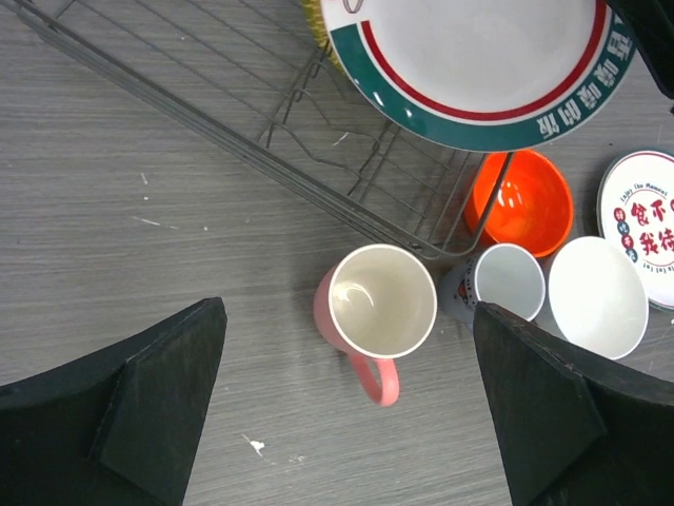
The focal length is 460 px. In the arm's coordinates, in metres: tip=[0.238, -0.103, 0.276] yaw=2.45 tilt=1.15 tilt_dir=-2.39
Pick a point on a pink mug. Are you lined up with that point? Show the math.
Pink mug: pixel (376, 294)
Where the gripper would land if lowered straight down: (262, 351)
Gap right in the picture ≈ 0.096 m
Gap up in the picture ≈ 0.051 m
Picture right, in the arm's axes = (cos(yaw), sin(yaw)) = (cos(2.45), sin(2.45)) = (-0.770, 0.638)
Picture up, in the arm's axes = (-sin(yaw), cos(yaw)) = (-0.638, -0.770)
Move = gap right * picture right + gap up * picture up = 0.096 * (-0.770, 0.638) + 0.051 * (-0.638, -0.770) = (-0.106, 0.022) m
Goal = tip + move = (0.238, -0.103) + (-0.106, 0.022) = (0.132, -0.081) m
Distance to move = sqrt((-0.106)^2 + 0.022^2) = 0.108 m
Lined up (within 0.02 m)? 0.108 >= 0.02, so no
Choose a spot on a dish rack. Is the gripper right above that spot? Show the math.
Dish rack: pixel (220, 60)
Where the gripper would land if lowered straight down: (262, 351)
Gap right in the picture ≈ -0.056 m
Gap up in the picture ≈ 0.270 m
Picture right, in the arm's axes = (cos(yaw), sin(yaw)) = (cos(2.45), sin(2.45)) = (-0.770, 0.638)
Picture up, in the arm's axes = (-sin(yaw), cos(yaw)) = (-0.638, -0.770)
Move = gap right * picture right + gap up * picture up = -0.056 * (-0.770, 0.638) + 0.270 * (-0.638, -0.770) = (-0.129, -0.244) m
Goal = tip + move = (0.238, -0.103) + (-0.129, -0.244) = (0.109, -0.347) m
Distance to move = sqrt((-0.129)^2 + (-0.244)^2) = 0.276 m
Lined up (within 0.02 m)? 0.276 >= 0.02, so no
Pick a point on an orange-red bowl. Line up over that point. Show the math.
Orange-red bowl: pixel (531, 216)
Where the gripper would land if lowered straight down: (262, 351)
Gap right in the picture ≈ 0.259 m
Gap up in the picture ≈ 0.138 m
Picture right, in the arm's axes = (cos(yaw), sin(yaw)) = (cos(2.45), sin(2.45)) = (-0.770, 0.638)
Picture up, in the arm's axes = (-sin(yaw), cos(yaw)) = (-0.638, -0.770)
Move = gap right * picture right + gap up * picture up = 0.259 * (-0.770, 0.638) + 0.138 * (-0.638, -0.770) = (-0.287, 0.059) m
Goal = tip + move = (0.238, -0.103) + (-0.287, 0.059) = (-0.049, -0.044) m
Distance to move = sqrt((-0.287)^2 + 0.059^2) = 0.293 m
Lined up before the move (within 0.02 m)? 0.293 >= 0.02, so no
